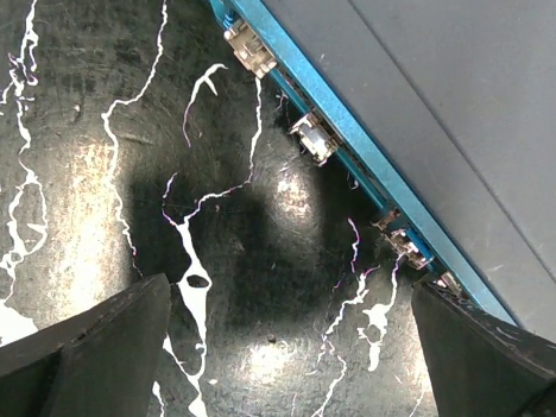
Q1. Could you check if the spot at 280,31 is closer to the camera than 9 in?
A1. Yes

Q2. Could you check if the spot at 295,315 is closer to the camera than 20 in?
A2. Yes

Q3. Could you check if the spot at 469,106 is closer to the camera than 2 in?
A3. No

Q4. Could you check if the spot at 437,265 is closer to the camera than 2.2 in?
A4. No

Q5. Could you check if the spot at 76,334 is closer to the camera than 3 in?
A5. No

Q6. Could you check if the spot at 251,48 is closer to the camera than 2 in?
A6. No

